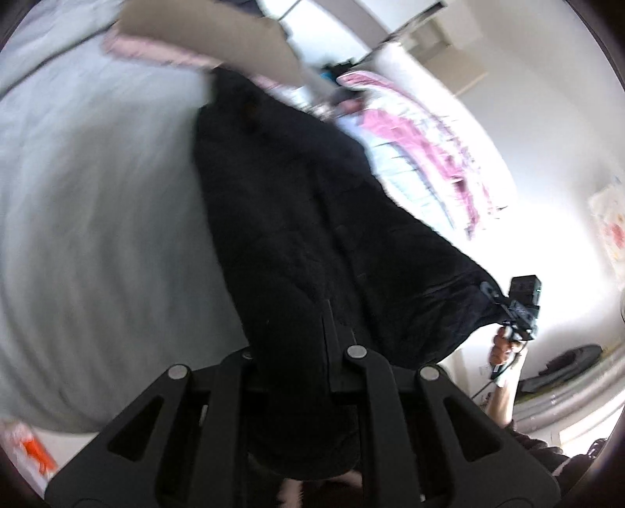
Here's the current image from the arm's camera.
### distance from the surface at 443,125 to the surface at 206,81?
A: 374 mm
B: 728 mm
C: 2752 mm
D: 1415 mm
B: 728 mm

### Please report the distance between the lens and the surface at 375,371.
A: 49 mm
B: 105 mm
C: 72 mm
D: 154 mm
C: 72 mm

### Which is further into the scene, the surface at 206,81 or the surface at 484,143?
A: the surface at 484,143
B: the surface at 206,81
A: the surface at 484,143

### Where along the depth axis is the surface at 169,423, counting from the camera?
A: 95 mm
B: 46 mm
B: 46 mm

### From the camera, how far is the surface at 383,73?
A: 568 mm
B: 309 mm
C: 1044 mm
A: 568 mm

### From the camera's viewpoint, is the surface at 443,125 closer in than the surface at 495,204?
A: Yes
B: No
A: Yes

